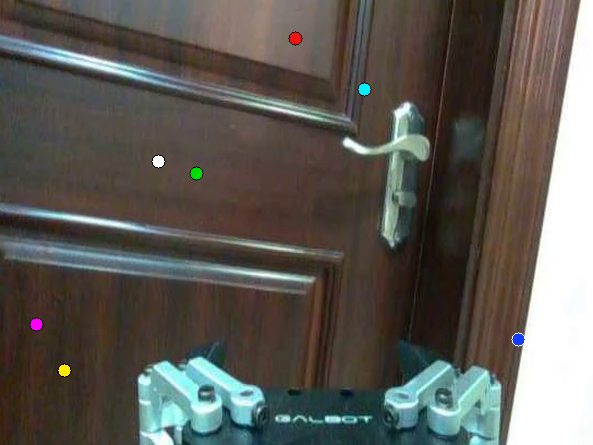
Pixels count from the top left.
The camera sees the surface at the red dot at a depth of 0.441 m.
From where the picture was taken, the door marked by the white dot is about 0.418 m away.
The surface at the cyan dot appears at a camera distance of 0.463 m.
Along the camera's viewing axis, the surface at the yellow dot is 0.420 m out.
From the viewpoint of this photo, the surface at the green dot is 0.429 m away.
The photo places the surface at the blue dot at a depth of 0.398 m.
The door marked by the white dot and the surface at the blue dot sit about 0.446 m from each other.
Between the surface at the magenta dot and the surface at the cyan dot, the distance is 0.457 m.
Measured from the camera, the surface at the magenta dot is 0.409 m away.
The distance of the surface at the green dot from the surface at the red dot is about 0.176 m.
